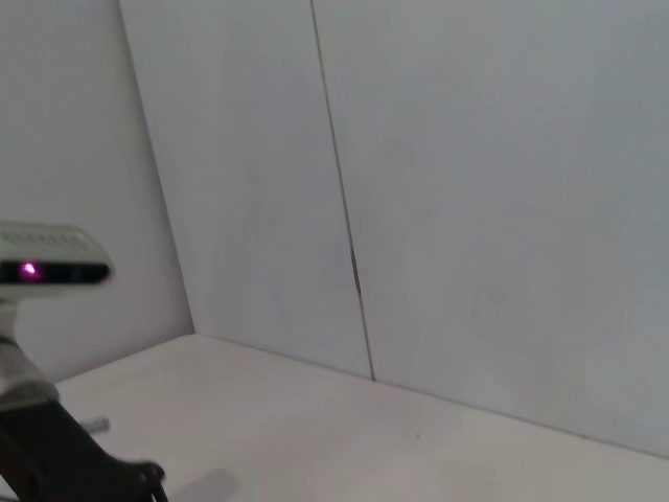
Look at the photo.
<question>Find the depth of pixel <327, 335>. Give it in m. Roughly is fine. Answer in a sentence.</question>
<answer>Relative to the camera, pixel <327, 335> sits at a depth of 0.77m.</answer>
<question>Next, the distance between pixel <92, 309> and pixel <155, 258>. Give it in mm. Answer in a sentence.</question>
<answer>The vector from pixel <92, 309> to pixel <155, 258> has a length of 120mm.</answer>
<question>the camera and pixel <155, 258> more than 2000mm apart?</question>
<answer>no</answer>
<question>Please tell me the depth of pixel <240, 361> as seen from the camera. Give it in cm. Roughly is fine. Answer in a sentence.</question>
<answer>From the viewpoint of this photo, pixel <240, 361> is 87cm away.</answer>
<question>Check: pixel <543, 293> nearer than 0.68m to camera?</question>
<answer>yes</answer>
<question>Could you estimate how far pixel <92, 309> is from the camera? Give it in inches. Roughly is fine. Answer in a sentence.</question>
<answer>Pixel <92, 309> has a depth from the camera of 37in.</answer>
